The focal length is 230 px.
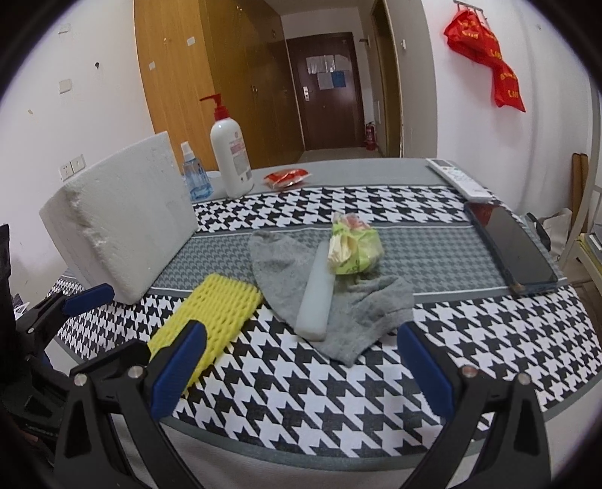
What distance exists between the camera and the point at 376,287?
16.8cm

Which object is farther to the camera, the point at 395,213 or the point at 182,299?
the point at 395,213

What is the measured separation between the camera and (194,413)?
12.1 cm

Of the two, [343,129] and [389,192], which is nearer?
[389,192]

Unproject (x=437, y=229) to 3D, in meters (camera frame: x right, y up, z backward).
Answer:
(0.161, 0.031, -0.237)

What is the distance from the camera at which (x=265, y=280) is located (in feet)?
0.660

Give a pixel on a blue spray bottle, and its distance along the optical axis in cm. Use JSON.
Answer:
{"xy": [194, 176], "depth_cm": 41.8}

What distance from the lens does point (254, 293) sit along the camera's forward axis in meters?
0.191

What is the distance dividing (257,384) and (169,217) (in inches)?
9.45

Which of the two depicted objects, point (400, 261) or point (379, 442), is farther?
point (400, 261)

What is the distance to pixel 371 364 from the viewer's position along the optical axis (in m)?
0.137

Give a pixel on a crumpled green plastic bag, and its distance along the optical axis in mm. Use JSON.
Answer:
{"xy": [354, 248], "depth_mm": 185}

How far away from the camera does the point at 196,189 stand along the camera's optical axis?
435 millimetres

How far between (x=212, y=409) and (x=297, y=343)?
0.264 feet

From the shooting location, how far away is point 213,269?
247 millimetres

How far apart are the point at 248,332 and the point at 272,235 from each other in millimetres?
112

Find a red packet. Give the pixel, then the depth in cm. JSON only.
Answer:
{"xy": [285, 176], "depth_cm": 37.8}

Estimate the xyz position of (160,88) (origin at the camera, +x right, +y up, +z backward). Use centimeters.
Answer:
(-98.1, 116.4, -105.1)

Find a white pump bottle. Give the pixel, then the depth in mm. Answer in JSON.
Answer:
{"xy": [230, 158], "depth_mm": 355}

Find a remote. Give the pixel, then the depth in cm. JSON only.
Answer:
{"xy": [459, 178], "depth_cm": 30.2}

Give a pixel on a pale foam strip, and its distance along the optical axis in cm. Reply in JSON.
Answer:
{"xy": [316, 293], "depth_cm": 17.8}

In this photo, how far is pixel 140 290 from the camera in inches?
8.61

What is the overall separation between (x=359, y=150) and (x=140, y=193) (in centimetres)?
360.0
